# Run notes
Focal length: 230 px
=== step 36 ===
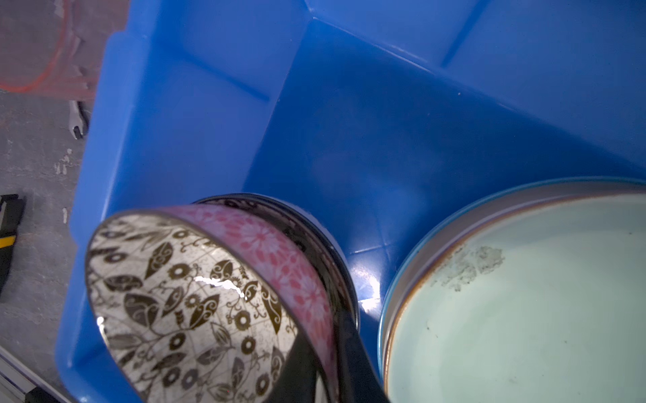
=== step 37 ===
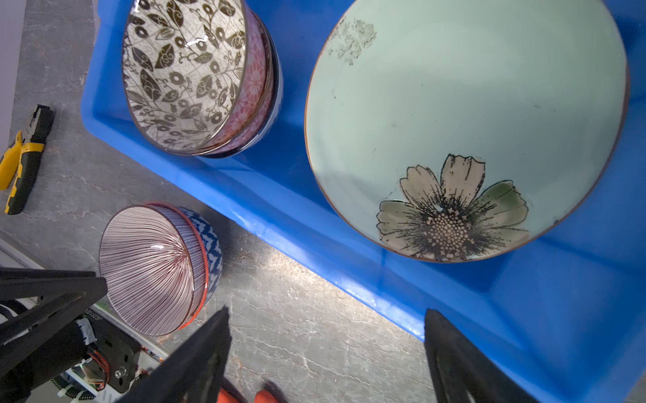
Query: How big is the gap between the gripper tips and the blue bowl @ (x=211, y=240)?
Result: 0.167 metres.
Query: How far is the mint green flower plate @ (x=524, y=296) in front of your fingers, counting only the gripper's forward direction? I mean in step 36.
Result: 0.021 metres.
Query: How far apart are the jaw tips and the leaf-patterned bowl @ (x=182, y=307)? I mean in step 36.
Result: 0.083 metres.
